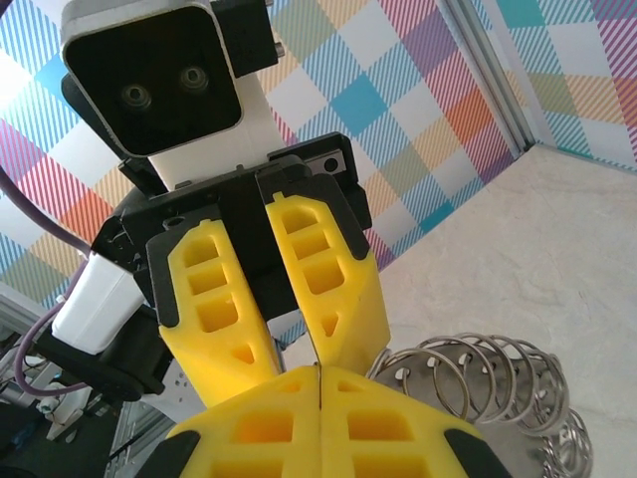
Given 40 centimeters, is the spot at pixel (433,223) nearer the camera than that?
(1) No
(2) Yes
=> (1) No
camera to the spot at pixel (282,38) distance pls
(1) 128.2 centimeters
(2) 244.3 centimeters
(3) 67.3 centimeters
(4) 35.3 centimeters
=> (3) 67.3 centimeters
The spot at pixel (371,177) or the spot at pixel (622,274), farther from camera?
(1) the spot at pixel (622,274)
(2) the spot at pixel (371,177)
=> (2) the spot at pixel (371,177)
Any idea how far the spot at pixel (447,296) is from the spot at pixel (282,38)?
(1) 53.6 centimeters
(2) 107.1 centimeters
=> (1) 53.6 centimeters
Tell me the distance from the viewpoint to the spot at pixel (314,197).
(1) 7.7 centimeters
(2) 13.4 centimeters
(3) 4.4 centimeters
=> (2) 13.4 centimeters
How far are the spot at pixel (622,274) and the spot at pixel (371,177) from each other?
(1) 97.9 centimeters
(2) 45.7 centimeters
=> (2) 45.7 centimeters
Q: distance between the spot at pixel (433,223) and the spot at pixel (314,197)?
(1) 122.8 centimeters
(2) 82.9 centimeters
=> (2) 82.9 centimeters
